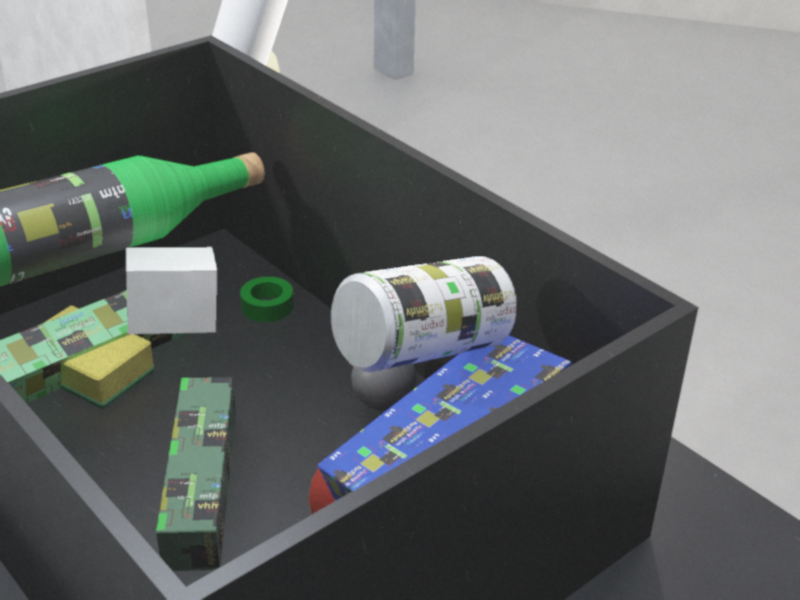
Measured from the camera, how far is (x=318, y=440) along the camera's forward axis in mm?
954

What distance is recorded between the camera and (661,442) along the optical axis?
0.809 metres

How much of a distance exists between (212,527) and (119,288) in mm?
395

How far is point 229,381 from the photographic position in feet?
3.115

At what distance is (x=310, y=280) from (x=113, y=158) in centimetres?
22.6

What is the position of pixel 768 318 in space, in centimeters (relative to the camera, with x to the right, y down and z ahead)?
(74.2, 3.7, 225.8)

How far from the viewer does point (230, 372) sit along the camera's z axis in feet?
3.370

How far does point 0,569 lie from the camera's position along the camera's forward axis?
837mm

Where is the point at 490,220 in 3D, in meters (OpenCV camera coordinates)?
(0.070, -0.062, 0.868)

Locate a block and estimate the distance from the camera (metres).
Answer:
[171,290], 0.968 metres

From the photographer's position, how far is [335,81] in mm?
3156

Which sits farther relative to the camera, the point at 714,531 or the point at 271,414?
the point at 271,414

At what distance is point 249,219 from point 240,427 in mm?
288

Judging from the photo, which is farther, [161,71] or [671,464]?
[161,71]

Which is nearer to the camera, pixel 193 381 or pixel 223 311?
pixel 193 381

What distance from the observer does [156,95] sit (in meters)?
1.096

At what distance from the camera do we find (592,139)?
9.487 ft

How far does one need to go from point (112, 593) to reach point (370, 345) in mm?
225

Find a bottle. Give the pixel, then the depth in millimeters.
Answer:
[106, 209], 949 millimeters
